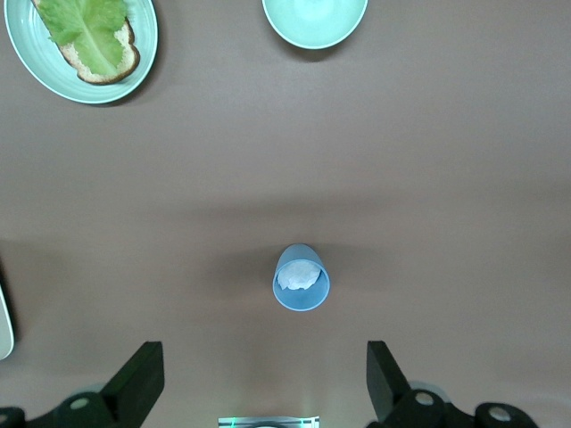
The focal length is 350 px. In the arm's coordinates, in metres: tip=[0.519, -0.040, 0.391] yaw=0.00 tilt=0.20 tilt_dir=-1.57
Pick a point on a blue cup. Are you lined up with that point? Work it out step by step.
Blue cup: at (300, 300)
Spot straight below the gripper: (281, 185)
Gap right in the image ≈ 0.026 m
Gap up in the image ≈ -0.157 m
Image right, in the arm's axes = (cos(yaw), sin(yaw)) = (cos(0.00), sin(0.00)) = (1.000, 0.000)
Image up, in the arm's axes = (-sin(yaw), cos(yaw)) = (0.000, 1.000)
Move = gap right · image right + gap up · image up = 0.026 · (1.000, 0.000) + (-0.157) · (0.000, 1.000) = (0.026, -0.157) m
Goal = tip + move = (0.519, -0.040) + (0.026, -0.157) = (0.545, -0.197) m
Distance to move = √(0.026² + (-0.157)²) = 0.159 m
Lined up (within 0.02 m)? 0.159 ≥ 0.02, so no
